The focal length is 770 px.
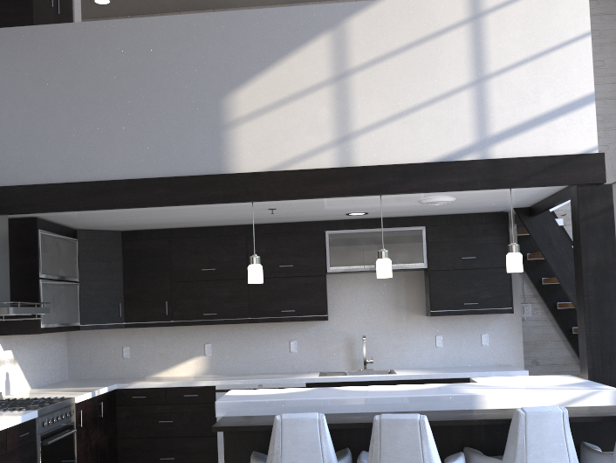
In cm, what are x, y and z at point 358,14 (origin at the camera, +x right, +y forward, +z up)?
(33, 524, 143)

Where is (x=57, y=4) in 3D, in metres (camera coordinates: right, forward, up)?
(-1.90, 5.88, 1.71)

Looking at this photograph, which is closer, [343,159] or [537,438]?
[537,438]

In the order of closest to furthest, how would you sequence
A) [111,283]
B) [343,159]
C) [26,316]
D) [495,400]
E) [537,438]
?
[537,438], [495,400], [343,159], [26,316], [111,283]

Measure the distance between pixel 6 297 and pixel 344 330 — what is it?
10.4ft

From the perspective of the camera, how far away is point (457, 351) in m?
7.27

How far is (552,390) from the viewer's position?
444 centimetres

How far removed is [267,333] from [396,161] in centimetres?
282

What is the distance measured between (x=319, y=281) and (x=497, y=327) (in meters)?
1.73

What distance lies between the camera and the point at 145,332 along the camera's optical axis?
7.41 meters

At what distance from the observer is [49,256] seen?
242 inches

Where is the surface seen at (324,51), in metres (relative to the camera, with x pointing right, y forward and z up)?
(0.10, 5.22, 1.19)

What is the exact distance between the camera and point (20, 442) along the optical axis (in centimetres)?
464

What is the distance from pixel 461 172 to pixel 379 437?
2011 mm

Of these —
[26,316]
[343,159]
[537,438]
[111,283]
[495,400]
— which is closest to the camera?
[537,438]

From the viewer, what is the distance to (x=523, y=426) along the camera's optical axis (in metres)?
3.83

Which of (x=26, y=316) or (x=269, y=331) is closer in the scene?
(x=26, y=316)

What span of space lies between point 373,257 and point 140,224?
2.11 m

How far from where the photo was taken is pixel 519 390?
14.8ft

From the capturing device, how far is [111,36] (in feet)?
17.4

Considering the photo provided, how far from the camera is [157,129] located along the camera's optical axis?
5.21 metres

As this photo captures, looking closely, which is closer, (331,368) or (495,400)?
(495,400)

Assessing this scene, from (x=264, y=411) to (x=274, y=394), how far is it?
292mm
